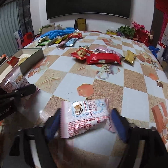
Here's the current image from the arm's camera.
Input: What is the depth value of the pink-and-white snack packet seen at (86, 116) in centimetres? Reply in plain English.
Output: The camera is separated from the pink-and-white snack packet seen at (86, 116) by 9.6 centimetres.
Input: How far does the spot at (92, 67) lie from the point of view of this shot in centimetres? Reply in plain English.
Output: The depth of the spot at (92, 67) is 18.9 centimetres.
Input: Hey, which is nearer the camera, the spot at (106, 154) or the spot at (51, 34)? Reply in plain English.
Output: The spot at (106, 154) and the spot at (51, 34) differ in depth, and the closer of them is the spot at (106, 154).
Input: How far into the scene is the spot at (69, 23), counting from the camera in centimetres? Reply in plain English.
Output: The spot at (69, 23) has a depth from the camera of 139.2 centimetres.
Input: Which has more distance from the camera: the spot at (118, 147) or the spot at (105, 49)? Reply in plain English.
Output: Of the two, the spot at (105, 49) and the spot at (118, 147), the farther is the spot at (105, 49).
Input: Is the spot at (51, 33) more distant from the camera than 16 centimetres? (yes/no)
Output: Yes
